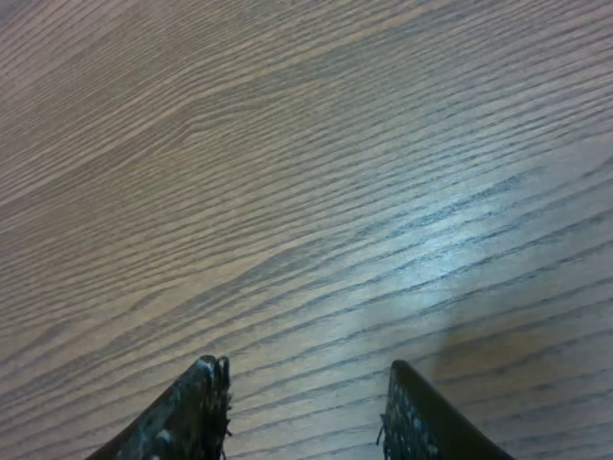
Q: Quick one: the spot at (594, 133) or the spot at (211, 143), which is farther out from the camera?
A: the spot at (211, 143)
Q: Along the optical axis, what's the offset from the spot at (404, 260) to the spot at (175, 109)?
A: roughly 6.3 cm
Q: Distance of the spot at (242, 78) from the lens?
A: roughly 23.1 cm
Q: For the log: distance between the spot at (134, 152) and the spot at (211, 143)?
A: roughly 5.5 cm
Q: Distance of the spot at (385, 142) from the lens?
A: roughly 19.5 cm
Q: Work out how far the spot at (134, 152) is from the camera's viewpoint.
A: roughly 25.3 cm
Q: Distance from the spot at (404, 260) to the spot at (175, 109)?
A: roughly 16.0 cm
